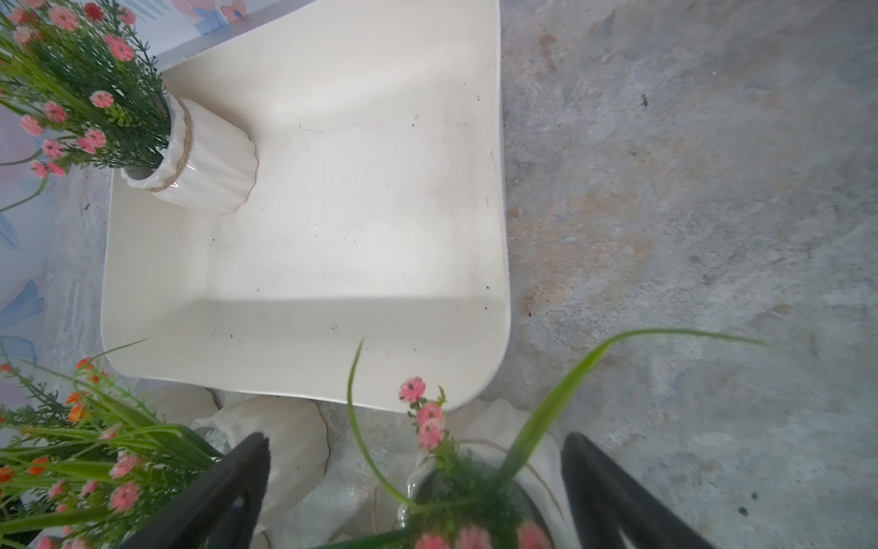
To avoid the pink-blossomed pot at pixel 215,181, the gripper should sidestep right.
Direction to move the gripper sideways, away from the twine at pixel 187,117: right.
